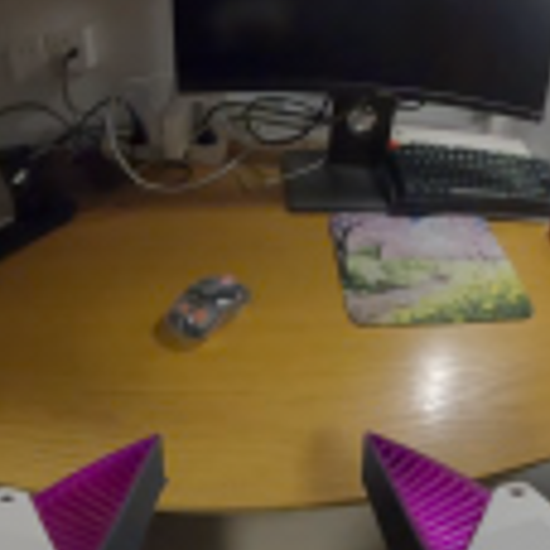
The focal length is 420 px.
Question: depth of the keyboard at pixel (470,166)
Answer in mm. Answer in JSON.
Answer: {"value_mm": 641}

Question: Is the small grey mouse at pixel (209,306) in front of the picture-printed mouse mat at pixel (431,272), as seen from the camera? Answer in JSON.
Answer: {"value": true}

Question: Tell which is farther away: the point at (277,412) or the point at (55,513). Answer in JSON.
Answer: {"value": "point at (277,412)"}

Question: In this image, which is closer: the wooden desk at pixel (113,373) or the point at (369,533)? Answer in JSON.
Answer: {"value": "wooden desk at pixel (113,373)"}

